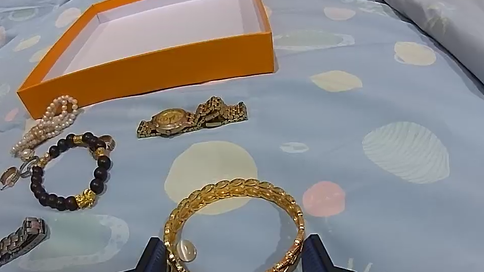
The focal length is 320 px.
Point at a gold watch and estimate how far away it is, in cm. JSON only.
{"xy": [189, 121], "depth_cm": 18.7}
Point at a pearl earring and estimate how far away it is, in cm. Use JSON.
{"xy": [187, 248], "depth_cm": 13.4}
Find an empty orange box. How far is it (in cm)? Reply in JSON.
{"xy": [151, 69], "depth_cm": 20.5}
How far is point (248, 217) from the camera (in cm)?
14.0
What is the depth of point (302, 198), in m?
0.141
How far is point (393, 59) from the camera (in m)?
0.204
